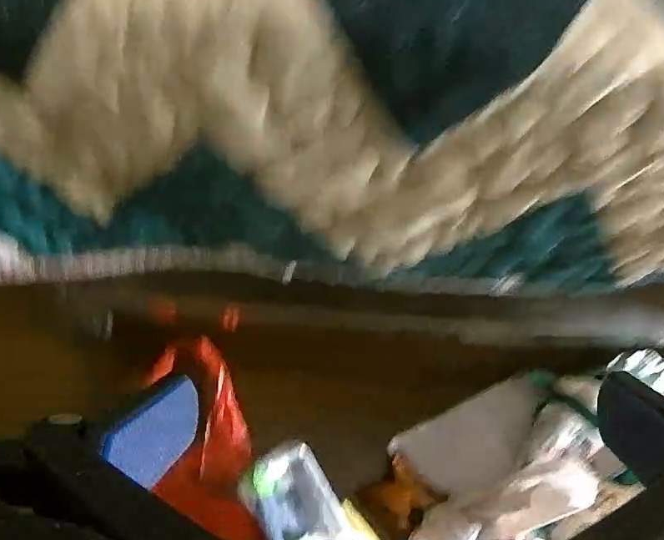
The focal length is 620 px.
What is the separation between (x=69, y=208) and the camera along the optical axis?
9.94 inches

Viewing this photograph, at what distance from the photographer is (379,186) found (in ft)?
0.727

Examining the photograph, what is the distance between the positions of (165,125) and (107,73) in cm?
2.7

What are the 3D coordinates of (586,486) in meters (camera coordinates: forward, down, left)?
(0.408, 0.161, -0.182)

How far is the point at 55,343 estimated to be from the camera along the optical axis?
51.6cm

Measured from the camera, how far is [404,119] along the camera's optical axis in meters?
0.192

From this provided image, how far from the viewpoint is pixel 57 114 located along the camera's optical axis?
19.0cm

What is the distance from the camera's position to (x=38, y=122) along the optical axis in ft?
0.634

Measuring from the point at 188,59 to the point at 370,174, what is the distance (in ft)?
0.250

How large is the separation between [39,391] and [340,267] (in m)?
0.358

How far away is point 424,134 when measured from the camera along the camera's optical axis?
0.650ft

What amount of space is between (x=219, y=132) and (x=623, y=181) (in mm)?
152

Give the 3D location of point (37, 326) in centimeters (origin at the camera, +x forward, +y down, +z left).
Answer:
(52.0, 5.4, 26.9)

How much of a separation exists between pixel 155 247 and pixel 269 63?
5.50 inches

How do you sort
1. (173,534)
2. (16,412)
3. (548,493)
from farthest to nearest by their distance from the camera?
1. (16,412)
2. (548,493)
3. (173,534)

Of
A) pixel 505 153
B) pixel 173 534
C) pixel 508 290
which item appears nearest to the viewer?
pixel 173 534

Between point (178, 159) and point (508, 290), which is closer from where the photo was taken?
point (178, 159)

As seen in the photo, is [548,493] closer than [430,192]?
No

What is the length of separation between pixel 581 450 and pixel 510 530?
0.091 m

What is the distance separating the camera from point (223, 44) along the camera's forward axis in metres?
0.168

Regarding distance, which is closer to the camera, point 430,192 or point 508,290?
point 430,192

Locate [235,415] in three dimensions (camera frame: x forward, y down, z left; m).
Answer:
(0.480, 0.115, 0.077)

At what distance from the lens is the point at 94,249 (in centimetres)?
29.1
